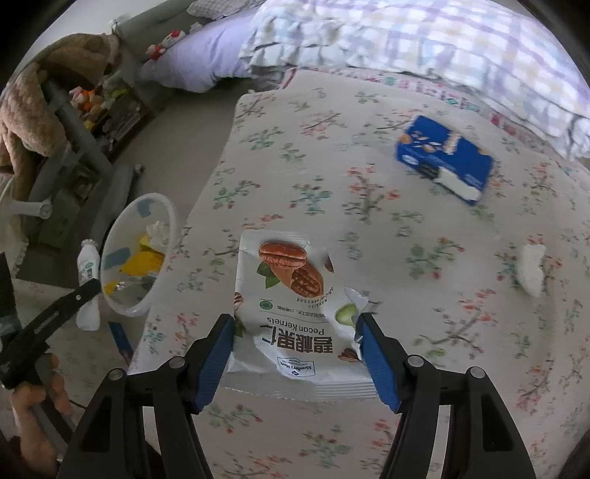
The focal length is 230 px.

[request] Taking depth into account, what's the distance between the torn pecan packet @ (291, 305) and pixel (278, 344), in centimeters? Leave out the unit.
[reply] 2.1
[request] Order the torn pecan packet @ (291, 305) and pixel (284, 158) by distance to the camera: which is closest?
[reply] torn pecan packet @ (291, 305)
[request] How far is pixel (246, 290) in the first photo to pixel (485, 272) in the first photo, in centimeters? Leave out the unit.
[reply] 18.6
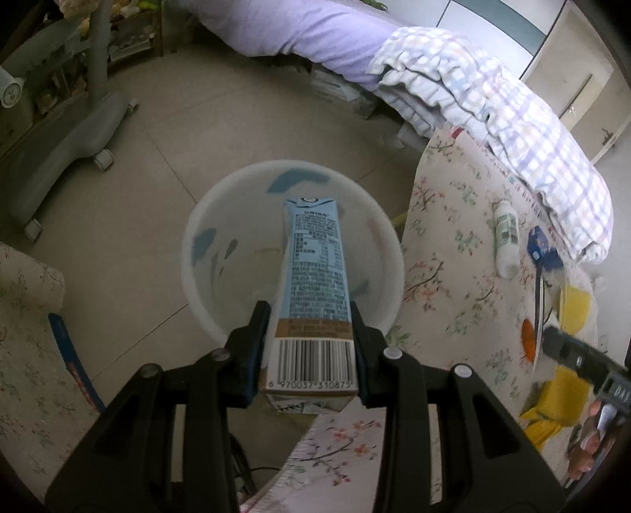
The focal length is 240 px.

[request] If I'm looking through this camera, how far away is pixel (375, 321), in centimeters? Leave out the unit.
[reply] 18.6
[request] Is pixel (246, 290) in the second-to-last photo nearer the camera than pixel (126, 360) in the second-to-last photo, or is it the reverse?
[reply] pixel (246, 290) in the second-to-last photo
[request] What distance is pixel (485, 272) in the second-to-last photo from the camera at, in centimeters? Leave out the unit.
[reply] 14.2
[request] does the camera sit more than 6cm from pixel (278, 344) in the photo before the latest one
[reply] Yes
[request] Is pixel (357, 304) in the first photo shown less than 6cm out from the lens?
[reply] No
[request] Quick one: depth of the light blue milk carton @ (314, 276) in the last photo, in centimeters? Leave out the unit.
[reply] 10.5
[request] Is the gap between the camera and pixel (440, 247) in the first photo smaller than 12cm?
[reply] No
